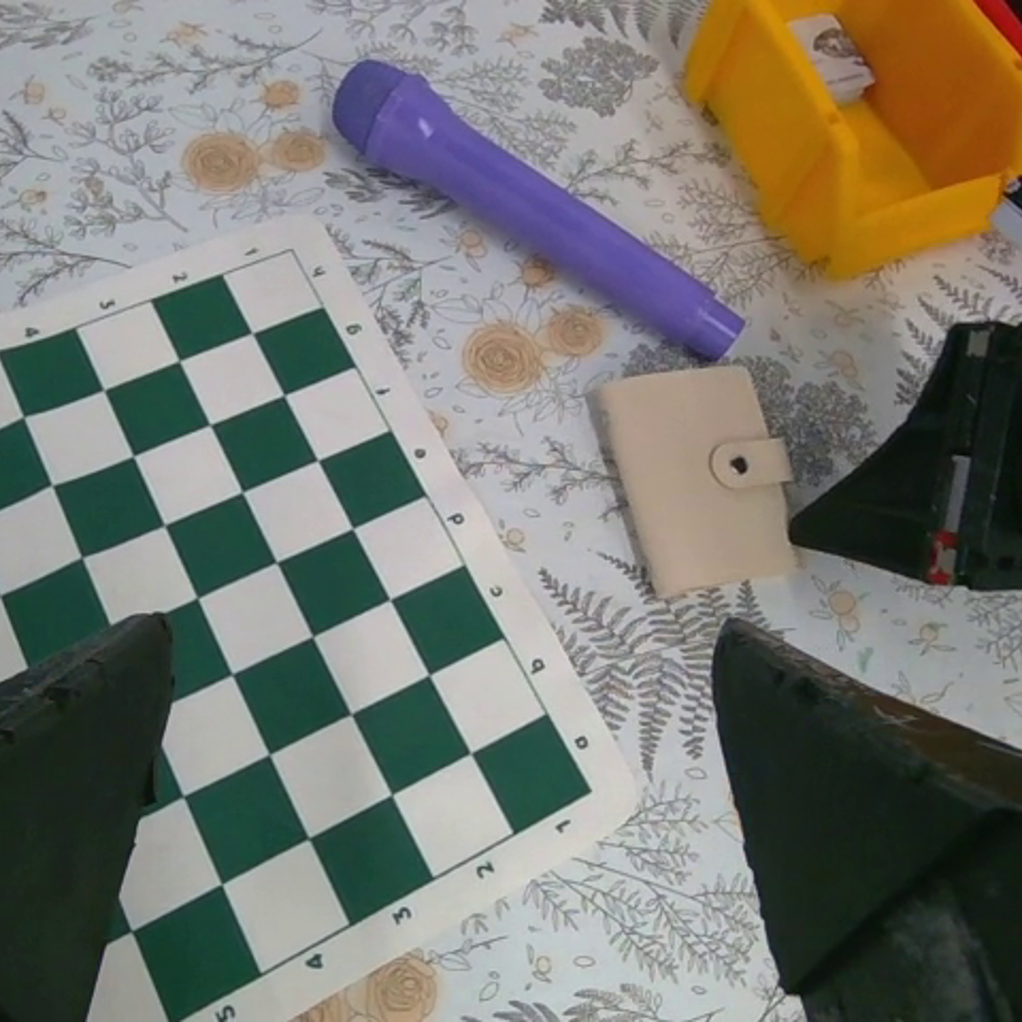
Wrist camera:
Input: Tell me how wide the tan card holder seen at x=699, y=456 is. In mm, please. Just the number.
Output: 79
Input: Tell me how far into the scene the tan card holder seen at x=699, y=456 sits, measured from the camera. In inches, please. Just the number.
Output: 16.6
